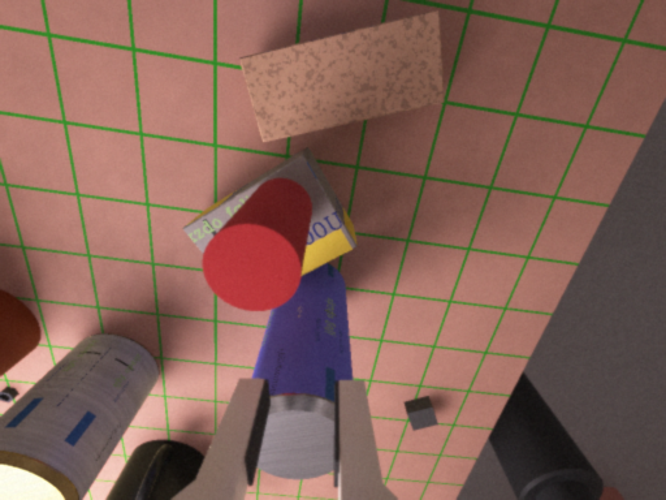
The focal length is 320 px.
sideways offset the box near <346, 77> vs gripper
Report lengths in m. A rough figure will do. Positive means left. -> -0.02
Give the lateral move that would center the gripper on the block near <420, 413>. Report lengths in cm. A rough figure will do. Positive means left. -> -9
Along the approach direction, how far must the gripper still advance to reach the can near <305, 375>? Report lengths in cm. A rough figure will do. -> 2
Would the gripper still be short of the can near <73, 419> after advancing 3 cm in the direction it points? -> yep
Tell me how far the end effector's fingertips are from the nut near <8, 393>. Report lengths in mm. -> 353
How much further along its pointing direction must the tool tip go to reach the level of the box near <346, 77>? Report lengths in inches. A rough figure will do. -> 4
